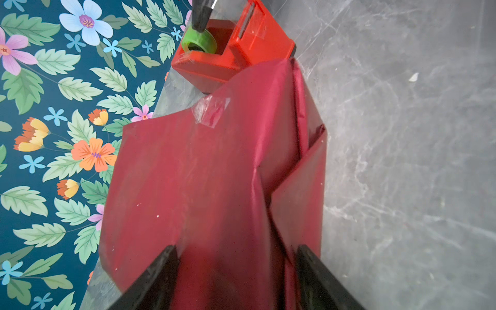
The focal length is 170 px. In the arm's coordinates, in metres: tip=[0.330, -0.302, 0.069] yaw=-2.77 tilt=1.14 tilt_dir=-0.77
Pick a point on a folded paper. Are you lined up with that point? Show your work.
Folded paper: at (214, 174)
Going straight down, the gripper lands at: (237, 256)
Offset right in the picture ≈ 0.007 m (measured parallel to the ground, though from here the point appears left of the landing spot)
Offset up in the picture ≈ 0.035 m
Picture right, in the arm's axes = (cos(yaw), sin(yaw)) = (cos(-2.77), sin(-2.77)) = (-0.932, -0.363)
Picture up, in the arm's axes = (-sin(yaw), cos(yaw)) = (0.363, -0.932)
Move = offset right × picture right + offset up × picture up = 0.007 × (-0.932, -0.363) + 0.035 × (0.363, -0.932) = (0.006, -0.035) m
Goal = tip + move = (0.330, -0.302) + (0.006, -0.035) = (0.336, -0.337) m
Length of the move = √(0.006² + (-0.035)²) = 0.036 m
Lined up (within 0.02 m)? 0.036 ≥ 0.02, so no
